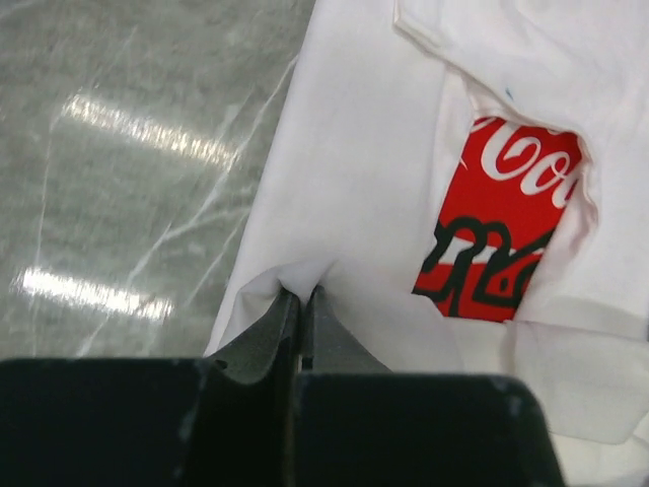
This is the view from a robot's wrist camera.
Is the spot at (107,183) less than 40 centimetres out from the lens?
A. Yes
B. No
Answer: A
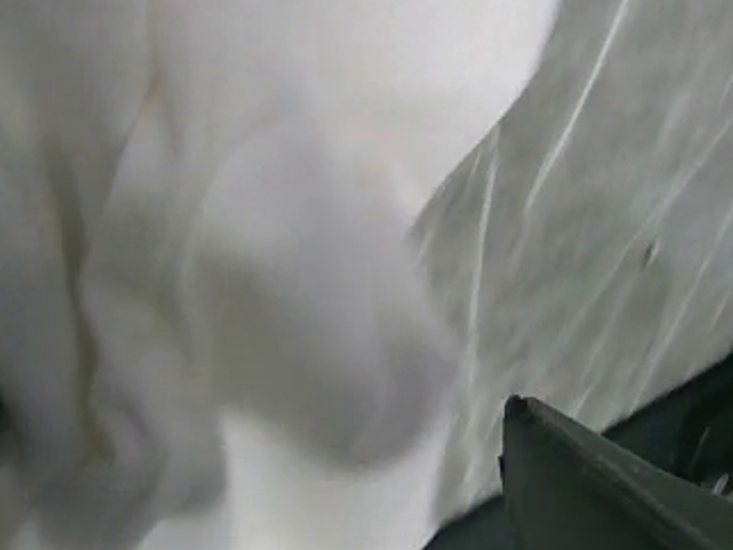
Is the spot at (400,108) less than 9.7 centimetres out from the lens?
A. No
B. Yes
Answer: A
